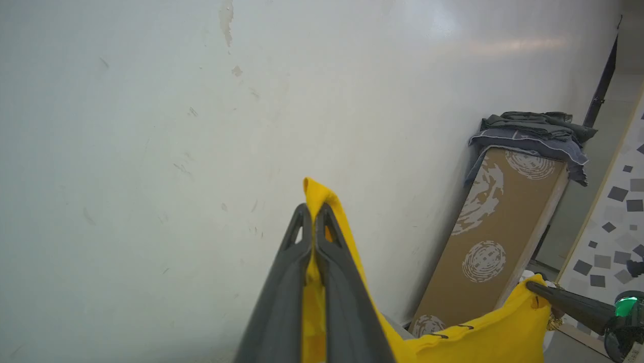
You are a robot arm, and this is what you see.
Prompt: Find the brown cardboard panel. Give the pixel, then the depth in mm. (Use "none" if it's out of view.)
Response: (496, 231), 927 mm

